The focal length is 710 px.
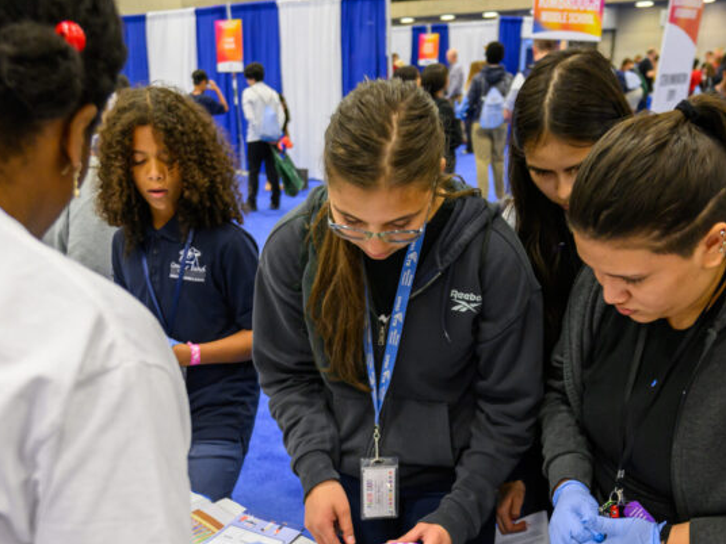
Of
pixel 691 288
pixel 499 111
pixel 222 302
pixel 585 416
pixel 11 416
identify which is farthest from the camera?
pixel 499 111

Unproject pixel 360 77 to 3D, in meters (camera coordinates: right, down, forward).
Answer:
(-0.08, -2.22, 8.52)

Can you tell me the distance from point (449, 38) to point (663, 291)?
1379cm

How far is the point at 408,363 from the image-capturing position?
151cm

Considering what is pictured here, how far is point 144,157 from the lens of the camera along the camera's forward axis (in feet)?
6.54

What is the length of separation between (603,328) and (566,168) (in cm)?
37

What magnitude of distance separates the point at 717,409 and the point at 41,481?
1066 mm

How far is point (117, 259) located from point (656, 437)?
1.63 meters

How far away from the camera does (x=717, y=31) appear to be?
57.7 ft

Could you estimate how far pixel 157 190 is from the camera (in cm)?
200

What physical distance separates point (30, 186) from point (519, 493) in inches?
53.7

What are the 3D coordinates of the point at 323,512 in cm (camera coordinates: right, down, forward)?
(-8, 48, 139)

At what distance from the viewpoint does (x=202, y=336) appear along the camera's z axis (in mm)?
2116

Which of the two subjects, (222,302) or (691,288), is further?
(222,302)

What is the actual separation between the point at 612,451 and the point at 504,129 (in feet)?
23.1

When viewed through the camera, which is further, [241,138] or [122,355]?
[241,138]

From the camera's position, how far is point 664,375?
1.28 metres

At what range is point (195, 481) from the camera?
1940 millimetres

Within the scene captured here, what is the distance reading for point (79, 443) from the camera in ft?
1.48

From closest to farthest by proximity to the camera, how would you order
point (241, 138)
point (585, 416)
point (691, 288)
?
point (691, 288), point (585, 416), point (241, 138)

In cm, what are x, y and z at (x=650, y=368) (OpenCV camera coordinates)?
(48, 17, 131)

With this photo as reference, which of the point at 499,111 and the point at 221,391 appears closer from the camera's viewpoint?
the point at 221,391

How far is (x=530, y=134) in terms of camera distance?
1.61m
